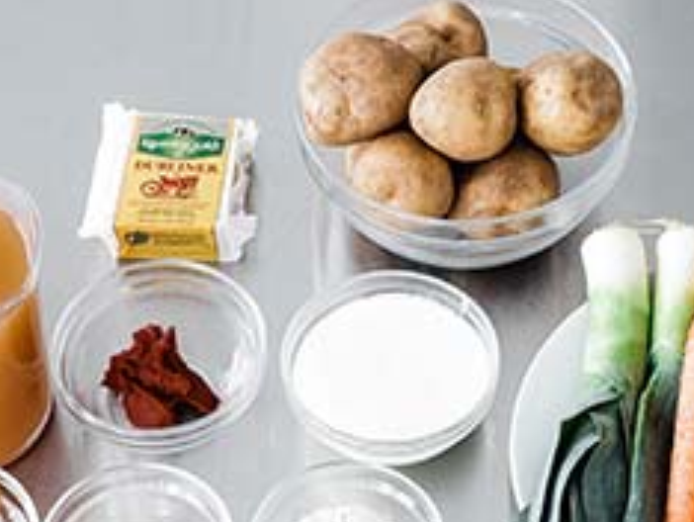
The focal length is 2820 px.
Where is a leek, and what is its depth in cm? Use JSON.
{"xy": [645, 520], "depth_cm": 141.1}
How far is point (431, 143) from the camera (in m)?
1.49
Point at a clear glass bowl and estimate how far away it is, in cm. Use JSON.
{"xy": [508, 45], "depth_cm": 164.5}
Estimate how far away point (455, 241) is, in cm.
152.1
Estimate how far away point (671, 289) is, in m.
1.50
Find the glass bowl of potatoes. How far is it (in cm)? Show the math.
Position in the image: (467, 117)
Endpoints: (298, 123), (636, 117)
Apparent size = √((636 − 298)² + (123 − 117)²) = 338 px
Real size ≈ 18.1 cm
Depth = focal length × real size / apparent size = 2820 × 18.1 / 338 = 151.0 cm
